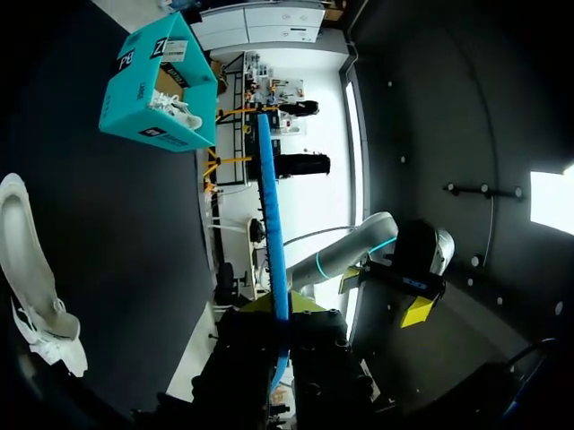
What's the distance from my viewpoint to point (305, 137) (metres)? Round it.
around 3.05 m
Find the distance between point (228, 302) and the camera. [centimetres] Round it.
around 220 cm
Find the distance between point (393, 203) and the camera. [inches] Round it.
around 115 in
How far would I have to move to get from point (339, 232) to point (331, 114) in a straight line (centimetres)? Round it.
around 221 cm
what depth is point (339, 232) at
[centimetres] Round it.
around 338 cm
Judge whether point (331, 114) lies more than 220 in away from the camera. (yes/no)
no
